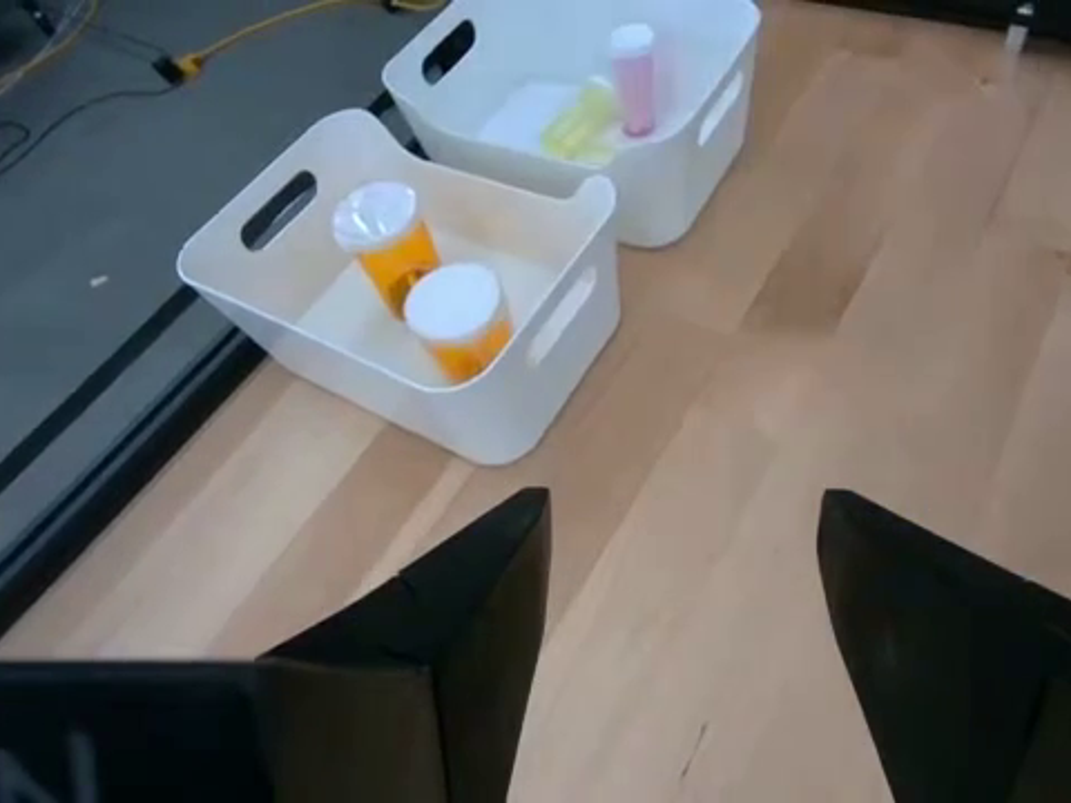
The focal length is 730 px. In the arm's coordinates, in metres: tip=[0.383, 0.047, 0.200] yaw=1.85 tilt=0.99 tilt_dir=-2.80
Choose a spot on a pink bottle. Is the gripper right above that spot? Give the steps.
Pink bottle: pixel (634, 36)
Where the gripper would land: (698, 779)
Gap right in the image: about -0.011 m
Gap up in the image: about 0.391 m
Image right, in the arm's axes = (cos(yaw), sin(yaw)) = (cos(1.85), sin(1.85)) = (-0.276, 0.961)
Image up, in the arm's axes = (-sin(yaw), cos(yaw)) = (-0.961, -0.276)
Move = gap right * image right + gap up * image up = -0.011 * (-0.276, 0.961) + 0.391 * (-0.961, -0.276) = (-0.373, -0.118) m
Goal = tip + move = (0.383, 0.047) + (-0.373, -0.118) = (0.010, -0.071) m
Length of the move = sqrt((-0.373)^2 + (-0.118)^2) = 0.391 m
Lined up (within 0.02 m)? 0.391 >= 0.02, so no
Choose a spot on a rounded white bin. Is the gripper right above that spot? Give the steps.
Rounded white bin: pixel (286, 286)
Where the gripper would land: (698, 779)
Gap right in the image: about -0.217 m
Gap up in the image: about 0.252 m
Image right, in the arm's axes = (cos(yaw), sin(yaw)) = (cos(1.85), sin(1.85)) = (-0.276, 0.961)
Image up, in the arm's axes = (-sin(yaw), cos(yaw)) = (-0.961, -0.276)
Move = gap right * image right + gap up * image up = -0.217 * (-0.276, 0.961) + 0.252 * (-0.961, -0.276) = (-0.182, -0.278) m
Goal = tip + move = (0.383, 0.047) + (-0.182, -0.278) = (0.201, -0.231) m
Length of the move = sqrt((-0.182)^2 + (-0.278)^2) = 0.332 m
Lined up (within 0.02 m)? 0.332 >= 0.02, so no
